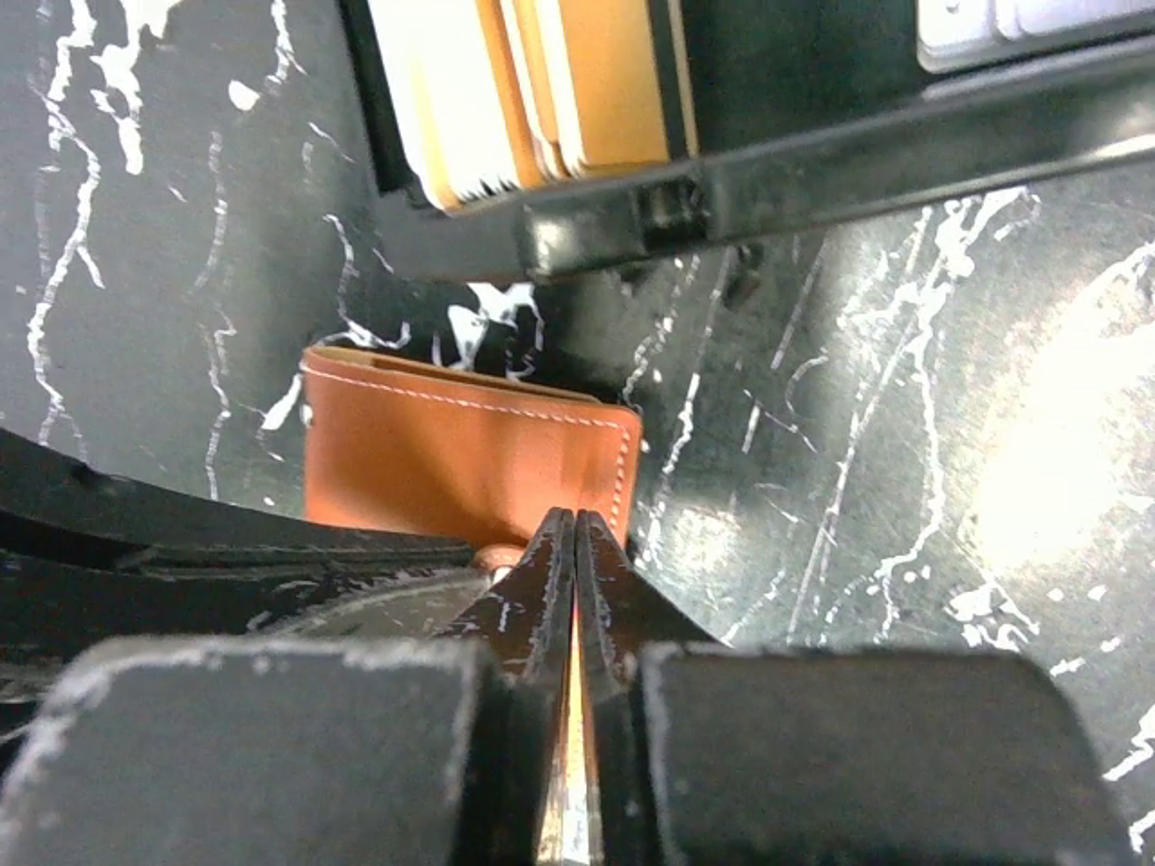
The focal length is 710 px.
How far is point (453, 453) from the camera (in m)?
0.16
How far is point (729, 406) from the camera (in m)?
0.16
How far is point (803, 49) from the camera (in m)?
0.13
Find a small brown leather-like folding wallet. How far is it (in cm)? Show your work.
Location: (423, 450)
Edge pixels: (308, 436), (630, 499)
Size in pixels = sqrt((630 - 308)^2 + (499 - 436)^2) = 328 px
Physical size: about 7.7 cm
Depth = focal length * physical size / size in pixels = 710 * 7.7 / 328 = 16.7 cm
